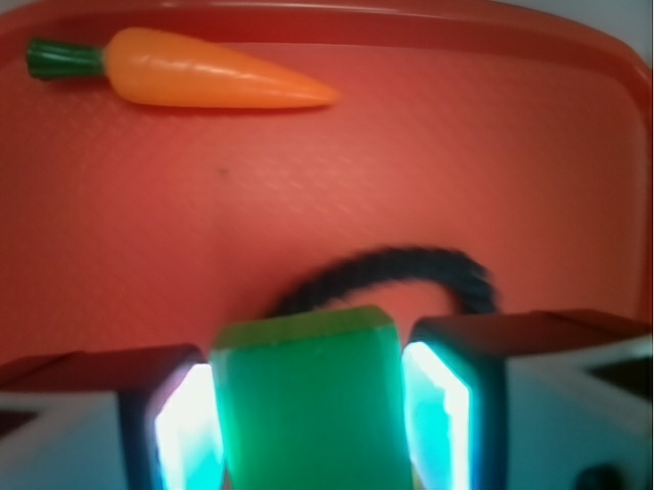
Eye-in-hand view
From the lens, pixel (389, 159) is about 15 centimetres away.
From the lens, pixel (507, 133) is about 16 centimetres away.
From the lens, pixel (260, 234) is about 15 centimetres away.
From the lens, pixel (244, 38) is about 13 centimetres away.
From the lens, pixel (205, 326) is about 15 centimetres away.
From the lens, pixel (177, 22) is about 12 centimetres away.
